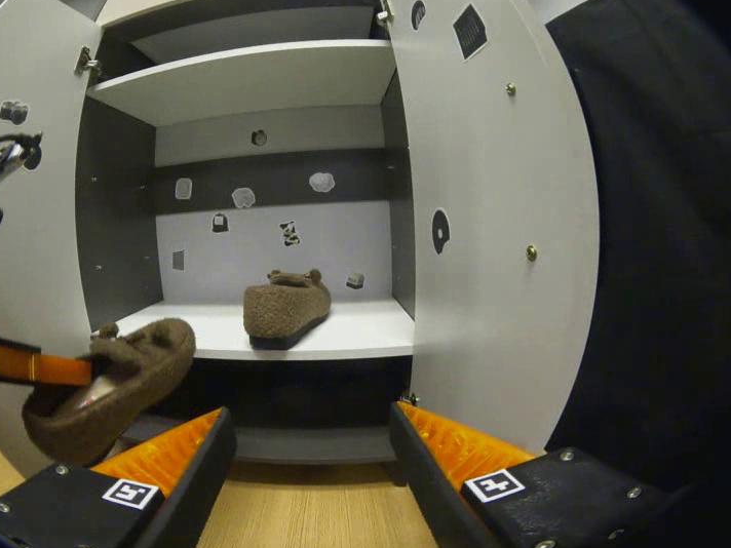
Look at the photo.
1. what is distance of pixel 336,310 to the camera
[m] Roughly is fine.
0.61 m
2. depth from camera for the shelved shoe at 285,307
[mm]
414 mm
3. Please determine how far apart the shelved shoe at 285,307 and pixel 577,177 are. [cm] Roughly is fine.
37 cm
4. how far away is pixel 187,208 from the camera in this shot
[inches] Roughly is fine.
25 in
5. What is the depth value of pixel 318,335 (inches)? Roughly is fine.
19 in
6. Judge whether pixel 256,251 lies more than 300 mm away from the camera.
Yes
